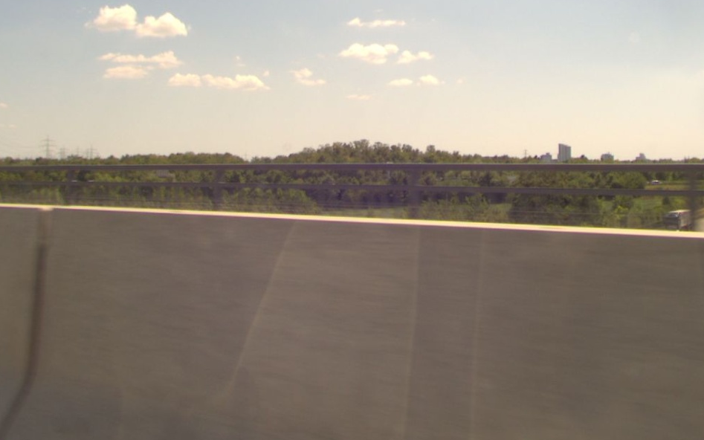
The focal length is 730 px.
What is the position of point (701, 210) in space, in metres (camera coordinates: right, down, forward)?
(2.32, -0.06, 4.83)

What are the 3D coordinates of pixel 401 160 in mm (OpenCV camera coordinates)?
(408, -478, 6021)

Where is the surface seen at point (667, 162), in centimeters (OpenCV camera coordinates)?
(213, -37, 488)

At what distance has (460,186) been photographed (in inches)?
226

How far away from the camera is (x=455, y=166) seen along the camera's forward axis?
5.75 meters

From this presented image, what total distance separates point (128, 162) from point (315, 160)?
2.25 m

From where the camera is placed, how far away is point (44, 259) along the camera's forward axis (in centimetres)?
376

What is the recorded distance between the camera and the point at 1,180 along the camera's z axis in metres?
8.63

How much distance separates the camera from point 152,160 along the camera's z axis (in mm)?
7419

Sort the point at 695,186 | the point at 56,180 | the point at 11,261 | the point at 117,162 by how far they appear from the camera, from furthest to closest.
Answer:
1. the point at 56,180
2. the point at 117,162
3. the point at 695,186
4. the point at 11,261

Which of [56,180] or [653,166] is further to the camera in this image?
[56,180]

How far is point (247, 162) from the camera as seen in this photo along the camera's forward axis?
6.80m

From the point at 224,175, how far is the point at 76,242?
3.47 m

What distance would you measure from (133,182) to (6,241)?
12.4 ft

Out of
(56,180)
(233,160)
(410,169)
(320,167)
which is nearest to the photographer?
(410,169)

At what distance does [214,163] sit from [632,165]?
151 inches

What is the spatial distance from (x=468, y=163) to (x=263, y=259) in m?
51.7

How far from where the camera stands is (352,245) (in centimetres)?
640

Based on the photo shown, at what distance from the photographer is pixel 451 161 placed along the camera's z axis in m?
5.72

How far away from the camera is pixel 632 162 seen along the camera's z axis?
16.4ft

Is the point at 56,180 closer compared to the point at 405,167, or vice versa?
the point at 405,167

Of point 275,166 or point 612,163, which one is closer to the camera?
point 612,163

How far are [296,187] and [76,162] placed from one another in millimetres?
2931
